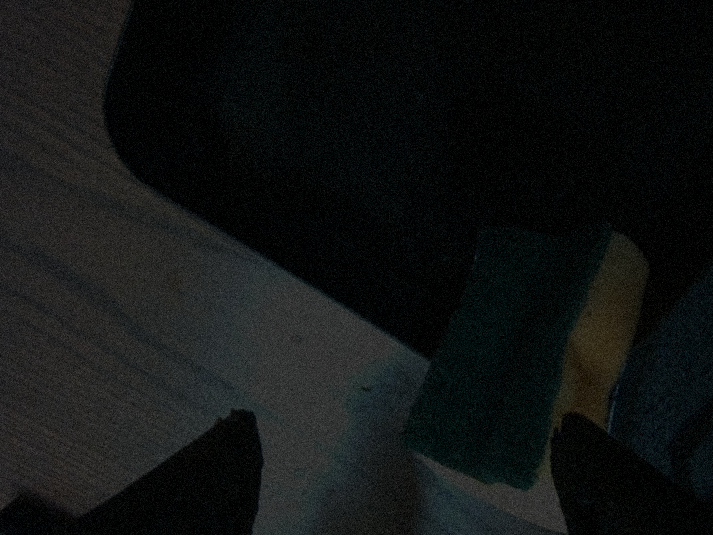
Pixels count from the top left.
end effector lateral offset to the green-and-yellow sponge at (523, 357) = Right by 1.4 inches
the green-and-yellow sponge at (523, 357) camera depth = 5.6 inches
